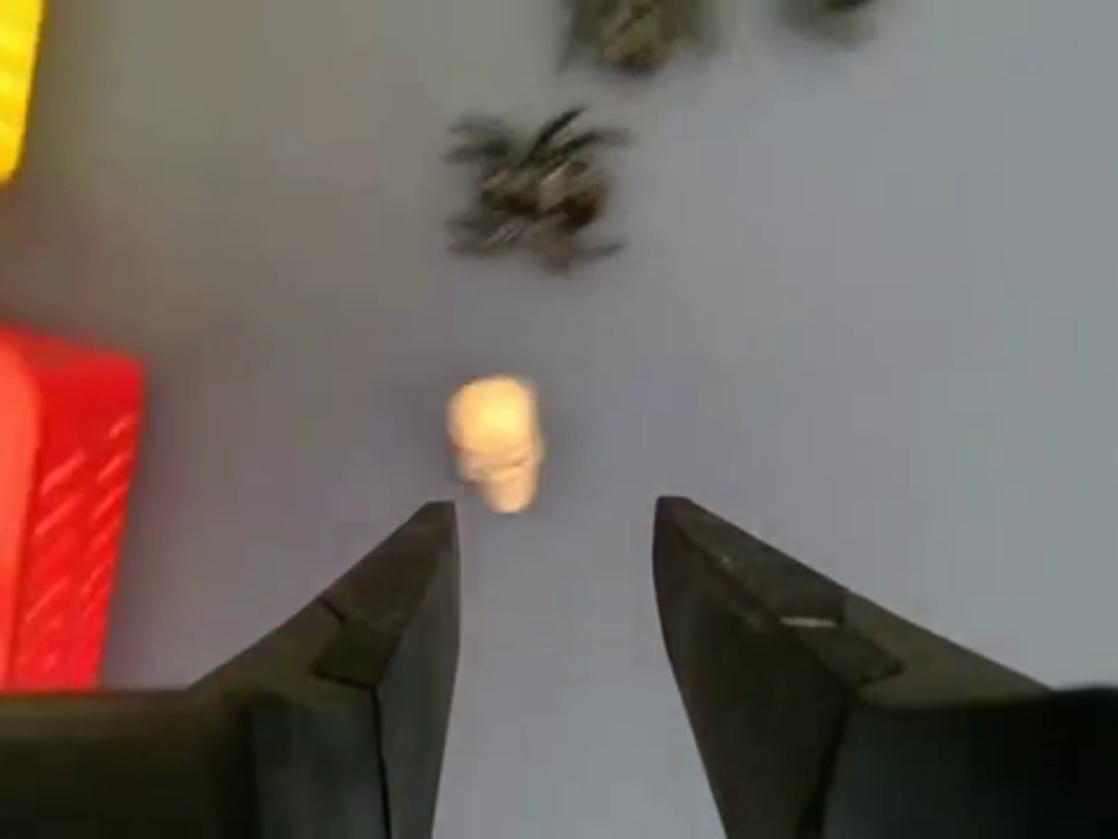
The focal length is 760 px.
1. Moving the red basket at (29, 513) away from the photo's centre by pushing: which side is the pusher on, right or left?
Right
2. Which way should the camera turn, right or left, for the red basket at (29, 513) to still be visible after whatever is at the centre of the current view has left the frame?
Left
